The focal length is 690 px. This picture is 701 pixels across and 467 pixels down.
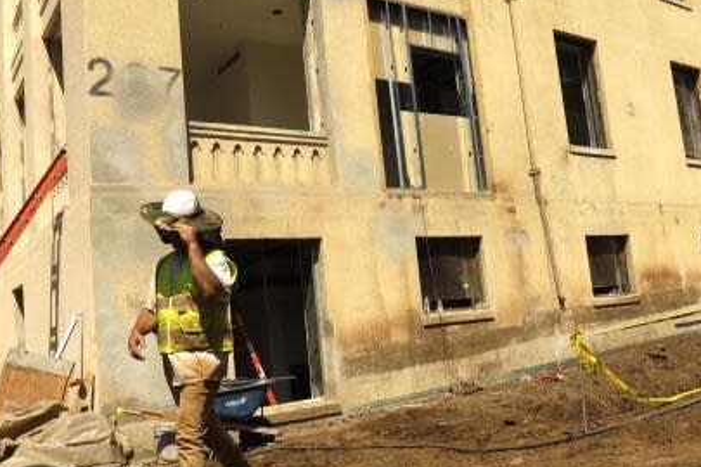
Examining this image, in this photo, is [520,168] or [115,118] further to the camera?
[520,168]

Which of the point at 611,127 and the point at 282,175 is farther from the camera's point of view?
the point at 611,127

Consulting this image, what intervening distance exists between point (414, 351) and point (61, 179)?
16.4 ft

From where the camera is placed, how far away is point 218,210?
808 cm

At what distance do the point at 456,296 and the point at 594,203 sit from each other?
11.4 ft

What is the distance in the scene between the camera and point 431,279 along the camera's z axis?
32.1 feet

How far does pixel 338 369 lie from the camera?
8539 millimetres

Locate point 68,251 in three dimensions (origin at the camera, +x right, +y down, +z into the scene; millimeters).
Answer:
(-3198, 206, 7878)

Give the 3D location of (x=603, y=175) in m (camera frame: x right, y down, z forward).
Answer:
(4.41, -1.01, 12.11)

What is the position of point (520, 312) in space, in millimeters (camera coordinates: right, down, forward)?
(2568, 1191, 10485)

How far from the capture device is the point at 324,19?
9.37 m

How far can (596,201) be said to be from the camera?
11.9m

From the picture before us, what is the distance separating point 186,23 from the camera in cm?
1107

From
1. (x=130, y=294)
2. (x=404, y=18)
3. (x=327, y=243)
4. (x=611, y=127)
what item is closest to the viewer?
(x=130, y=294)

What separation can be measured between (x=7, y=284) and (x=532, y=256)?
8.70m

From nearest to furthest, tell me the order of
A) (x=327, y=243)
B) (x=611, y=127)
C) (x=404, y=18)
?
(x=327, y=243), (x=404, y=18), (x=611, y=127)

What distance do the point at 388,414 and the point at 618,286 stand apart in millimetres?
5865

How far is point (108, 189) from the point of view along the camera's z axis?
24.2 ft

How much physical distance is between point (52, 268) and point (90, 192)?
6.28ft

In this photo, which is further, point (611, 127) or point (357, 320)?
point (611, 127)

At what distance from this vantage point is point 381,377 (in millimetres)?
8856

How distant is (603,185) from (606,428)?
21.4 feet

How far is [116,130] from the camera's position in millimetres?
7597
